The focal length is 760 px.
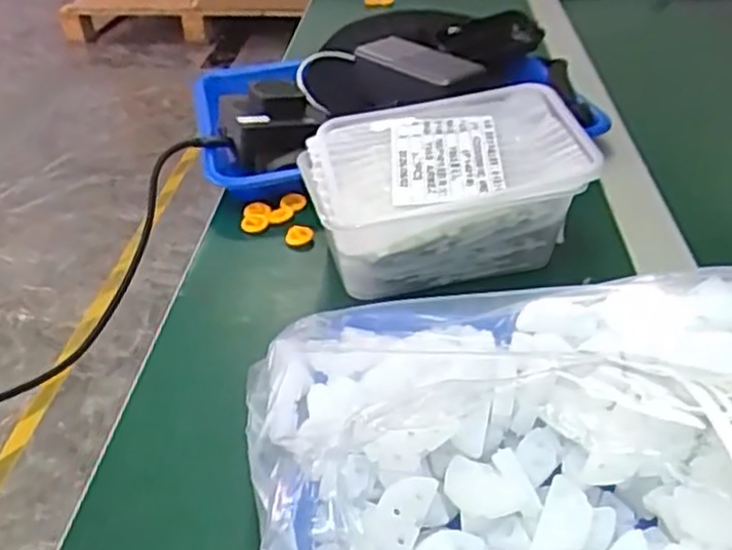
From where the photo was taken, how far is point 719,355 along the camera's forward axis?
309mm

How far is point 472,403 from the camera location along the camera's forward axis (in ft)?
1.150

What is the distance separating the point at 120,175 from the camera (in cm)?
202.1

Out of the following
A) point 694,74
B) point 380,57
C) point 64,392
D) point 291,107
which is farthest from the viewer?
point 64,392

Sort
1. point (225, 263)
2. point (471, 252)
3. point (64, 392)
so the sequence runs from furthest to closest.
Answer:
point (64, 392)
point (225, 263)
point (471, 252)

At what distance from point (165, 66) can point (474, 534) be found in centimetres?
247.5

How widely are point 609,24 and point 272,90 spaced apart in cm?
66.5

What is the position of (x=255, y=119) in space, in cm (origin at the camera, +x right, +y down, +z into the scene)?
(-8.7, -12.3, 60.0)

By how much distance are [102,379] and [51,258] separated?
45.1 centimetres

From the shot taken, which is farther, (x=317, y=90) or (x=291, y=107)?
(x=317, y=90)

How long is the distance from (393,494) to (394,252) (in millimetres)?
178

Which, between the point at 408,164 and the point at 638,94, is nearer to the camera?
the point at 408,164

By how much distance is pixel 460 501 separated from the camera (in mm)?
315

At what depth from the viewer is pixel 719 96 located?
1.194 meters

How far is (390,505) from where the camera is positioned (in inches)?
12.14

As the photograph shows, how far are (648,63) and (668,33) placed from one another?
0.213 feet

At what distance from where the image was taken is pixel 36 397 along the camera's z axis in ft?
4.507

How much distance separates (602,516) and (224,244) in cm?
32.9

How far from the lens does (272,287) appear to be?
1.672ft

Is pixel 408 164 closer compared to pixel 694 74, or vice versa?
pixel 408 164

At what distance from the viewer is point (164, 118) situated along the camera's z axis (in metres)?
2.531

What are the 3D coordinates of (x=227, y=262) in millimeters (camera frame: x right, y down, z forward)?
(-97, -9, 528)

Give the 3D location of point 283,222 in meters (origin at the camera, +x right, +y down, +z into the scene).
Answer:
(-0.061, -0.039, 0.557)
